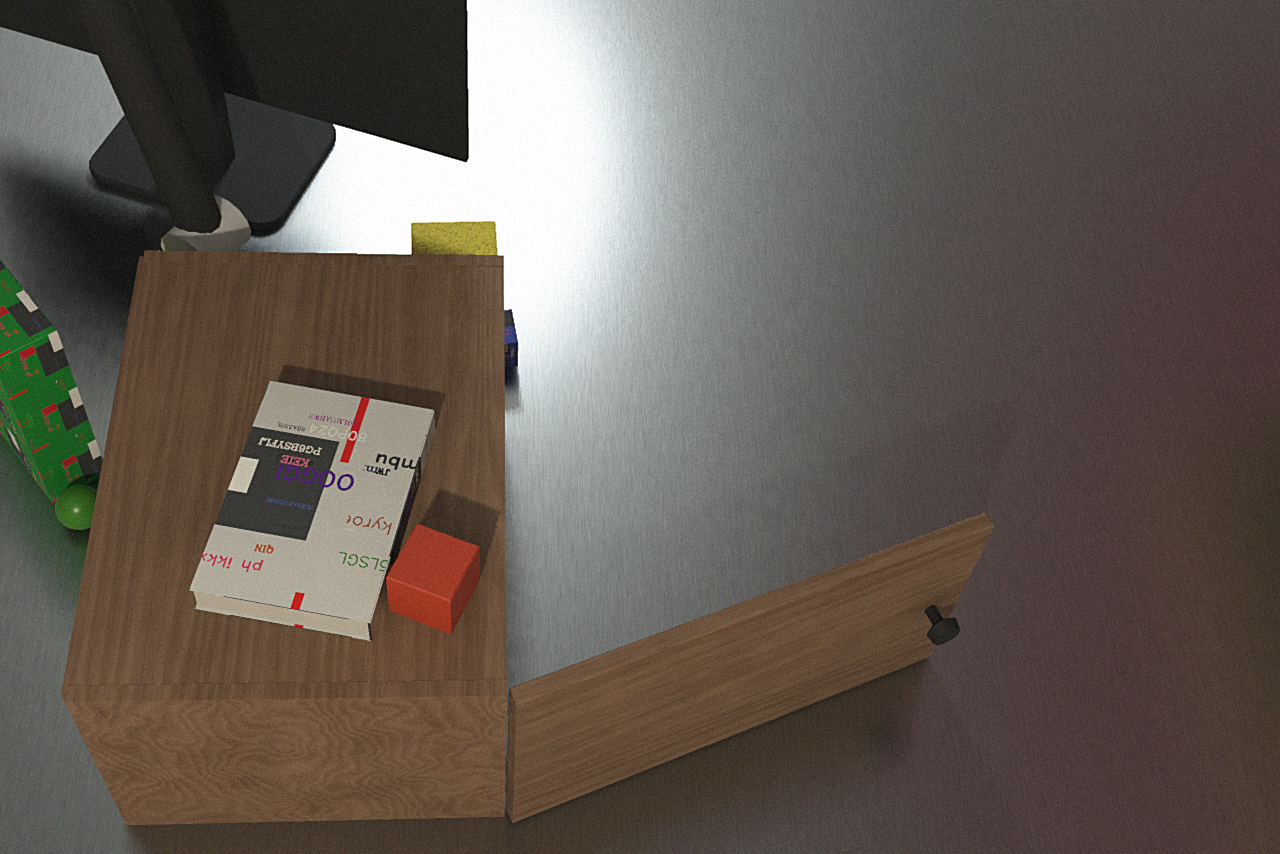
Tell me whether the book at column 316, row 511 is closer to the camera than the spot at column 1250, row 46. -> yes
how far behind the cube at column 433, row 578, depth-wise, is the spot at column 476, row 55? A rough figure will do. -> 0.7 m
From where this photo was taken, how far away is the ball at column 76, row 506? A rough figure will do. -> 1.3 m
